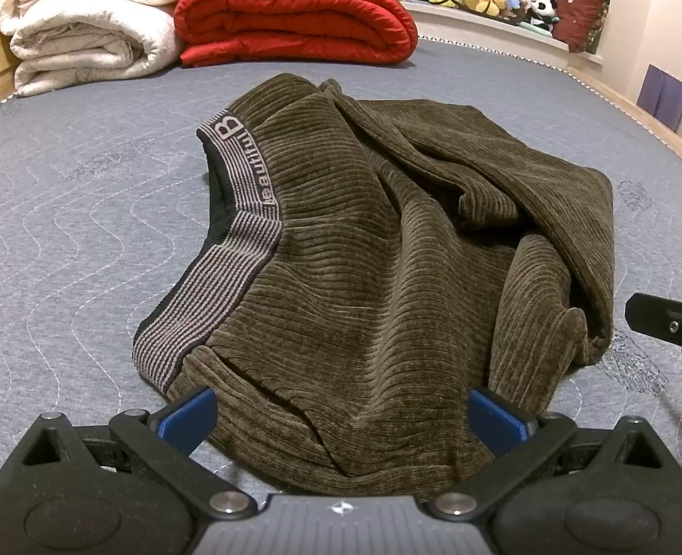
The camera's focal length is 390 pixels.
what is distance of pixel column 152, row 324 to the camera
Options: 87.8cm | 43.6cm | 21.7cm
21.7cm
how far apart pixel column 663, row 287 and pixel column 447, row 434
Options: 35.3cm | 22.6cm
35.3cm
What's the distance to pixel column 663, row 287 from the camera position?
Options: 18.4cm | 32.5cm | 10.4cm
32.5cm
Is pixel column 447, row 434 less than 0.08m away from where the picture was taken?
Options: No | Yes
No
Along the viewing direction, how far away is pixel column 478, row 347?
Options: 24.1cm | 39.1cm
24.1cm
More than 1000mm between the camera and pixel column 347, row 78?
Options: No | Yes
No
